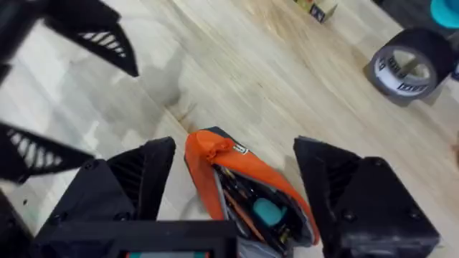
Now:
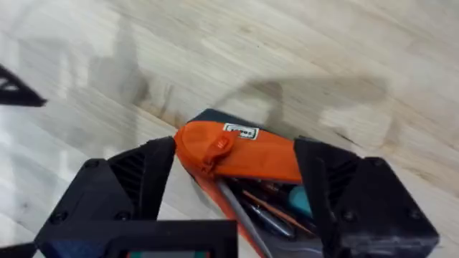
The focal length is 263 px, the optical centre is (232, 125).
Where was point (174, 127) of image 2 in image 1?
[187, 131]
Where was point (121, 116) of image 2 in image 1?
[151, 111]
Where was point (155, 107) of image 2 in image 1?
[178, 113]
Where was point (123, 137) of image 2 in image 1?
[146, 126]
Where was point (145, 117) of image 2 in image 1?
[169, 117]
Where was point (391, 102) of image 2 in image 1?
hidden
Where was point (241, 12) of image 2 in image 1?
[260, 73]
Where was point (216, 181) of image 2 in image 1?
[212, 168]
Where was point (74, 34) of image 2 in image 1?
[142, 46]
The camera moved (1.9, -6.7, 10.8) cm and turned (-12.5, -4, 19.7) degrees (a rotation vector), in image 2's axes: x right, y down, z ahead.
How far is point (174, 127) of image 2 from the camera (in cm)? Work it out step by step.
Match in image 1: (187, 131)
Lens distortion: small
Without the rotation = (187, 131) rotated by (12.5, 4, -19.7) degrees = (200, 86)
Parallax in y = 86 − 127 = -41 px
Pixels from centre = 86 − 125 = -39 px
Depth = (focal length × move down − pixels from centre × move ahead) ÷ parallax = (263 × (-6.7) − (-39) × 10.8) ÷ (-41) = (-1762.1 − (-421.2)) ÷ (-41) = -1340.9 ÷ (-41) = 32.7 cm
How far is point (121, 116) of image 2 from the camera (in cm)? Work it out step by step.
Match in image 1: (151, 111)
Lens distortion: small
Without the rotation = (151, 111) rotated by (12.5, 4, -19.7) degrees = (159, 80)
Parallax in x = 159 − 121 = 38 px
Pixels from centre = 159 − 232 = -73 px
Depth = (focal length × move right − pixels from centre × move ahead) ÷ parallax = (263 × 1.9 − (-73) × 10.8) ÷ 38 = (499.7 − (-788.4)) ÷ 38 = 1288.1 ÷ 38 = 33.9 cm
